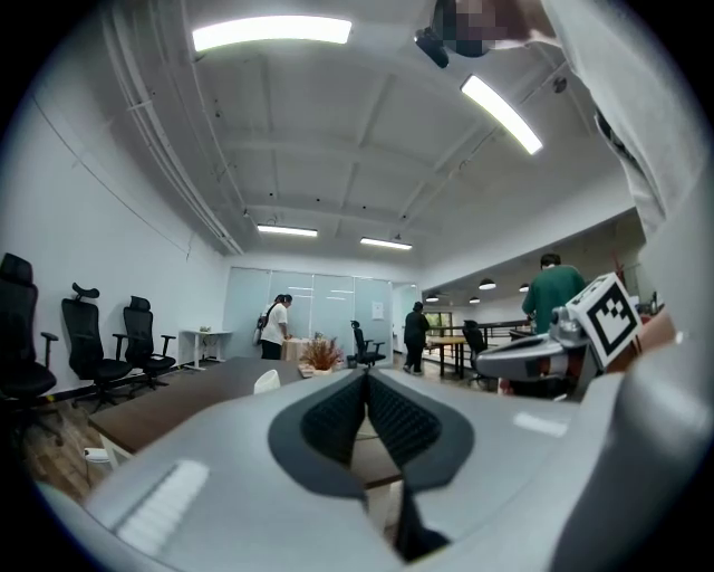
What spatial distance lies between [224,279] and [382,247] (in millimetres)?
4371

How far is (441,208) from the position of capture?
3.607 meters

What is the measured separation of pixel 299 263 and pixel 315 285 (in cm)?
71.7

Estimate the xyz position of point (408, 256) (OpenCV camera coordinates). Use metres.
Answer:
(1.540, -0.908, 5.192)

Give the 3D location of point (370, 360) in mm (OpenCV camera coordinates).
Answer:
(199, 1408, 2992)

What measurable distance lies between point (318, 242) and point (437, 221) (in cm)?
326.2

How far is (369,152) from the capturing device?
2.286m

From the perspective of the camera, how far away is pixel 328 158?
97.60 inches

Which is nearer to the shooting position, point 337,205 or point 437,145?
point 437,145

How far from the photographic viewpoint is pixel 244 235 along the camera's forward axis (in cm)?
389.1

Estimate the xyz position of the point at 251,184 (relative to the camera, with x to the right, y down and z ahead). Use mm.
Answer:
(-2244, -2071, 2833)

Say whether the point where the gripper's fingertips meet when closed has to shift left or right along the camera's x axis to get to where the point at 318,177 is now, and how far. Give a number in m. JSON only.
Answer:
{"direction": "left", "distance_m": 0.810}

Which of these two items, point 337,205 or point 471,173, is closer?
point 471,173

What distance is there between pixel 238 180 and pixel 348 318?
3.971 m

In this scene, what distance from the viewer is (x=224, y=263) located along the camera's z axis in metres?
3.563

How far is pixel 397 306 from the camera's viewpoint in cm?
507.4

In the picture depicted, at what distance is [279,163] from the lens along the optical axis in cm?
248.0

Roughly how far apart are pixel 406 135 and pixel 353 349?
174.23 inches

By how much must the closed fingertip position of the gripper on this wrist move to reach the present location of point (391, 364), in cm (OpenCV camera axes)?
(78.2, 199.9, 395.5)

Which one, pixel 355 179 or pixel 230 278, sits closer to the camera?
pixel 355 179

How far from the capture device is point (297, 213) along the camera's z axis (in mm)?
3737

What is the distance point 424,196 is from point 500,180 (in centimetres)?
164.6

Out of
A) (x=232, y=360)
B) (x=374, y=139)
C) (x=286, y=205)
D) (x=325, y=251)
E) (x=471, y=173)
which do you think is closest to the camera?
(x=232, y=360)

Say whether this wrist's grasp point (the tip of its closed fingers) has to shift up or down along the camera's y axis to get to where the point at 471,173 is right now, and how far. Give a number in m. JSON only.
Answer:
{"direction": "up", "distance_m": 2.223}

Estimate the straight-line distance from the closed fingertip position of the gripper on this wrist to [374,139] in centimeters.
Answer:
311.1

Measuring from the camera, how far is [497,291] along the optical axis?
17.787ft

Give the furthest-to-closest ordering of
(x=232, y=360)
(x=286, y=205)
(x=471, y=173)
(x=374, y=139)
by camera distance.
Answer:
(x=286, y=205), (x=471, y=173), (x=374, y=139), (x=232, y=360)
